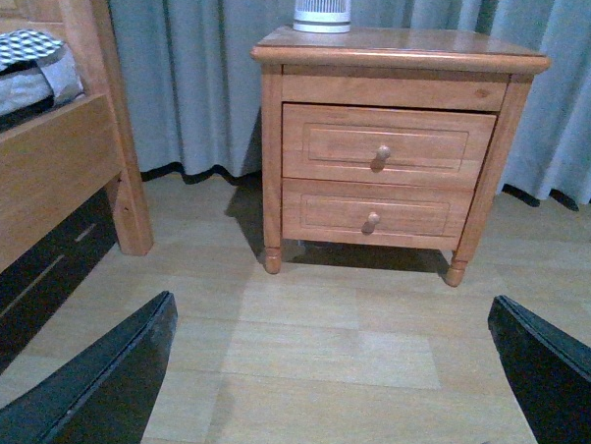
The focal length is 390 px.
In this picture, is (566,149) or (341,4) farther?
(566,149)

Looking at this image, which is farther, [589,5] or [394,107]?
[589,5]

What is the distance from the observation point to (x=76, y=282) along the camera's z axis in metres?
0.832

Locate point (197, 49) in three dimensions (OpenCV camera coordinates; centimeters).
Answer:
(-25.5, -44.9, 102.2)

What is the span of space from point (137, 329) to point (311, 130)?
0.643 metres

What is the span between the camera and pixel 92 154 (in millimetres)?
693

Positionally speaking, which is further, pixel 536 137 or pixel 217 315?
pixel 536 137

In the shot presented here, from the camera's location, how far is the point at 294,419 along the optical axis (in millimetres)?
595

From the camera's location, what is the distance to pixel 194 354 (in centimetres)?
69.7

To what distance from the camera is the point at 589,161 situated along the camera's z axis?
3.564ft

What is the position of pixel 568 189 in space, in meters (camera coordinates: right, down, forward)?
(0.824, -0.099, 1.171)

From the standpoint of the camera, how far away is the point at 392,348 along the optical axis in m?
0.720

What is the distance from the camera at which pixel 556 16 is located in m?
0.914

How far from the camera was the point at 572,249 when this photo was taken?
1008 mm

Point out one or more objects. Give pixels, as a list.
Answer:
- nightstand [414, 49]

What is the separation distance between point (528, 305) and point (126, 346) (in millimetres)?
920

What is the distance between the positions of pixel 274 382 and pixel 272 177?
0.362 m

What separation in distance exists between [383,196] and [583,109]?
2.366 ft
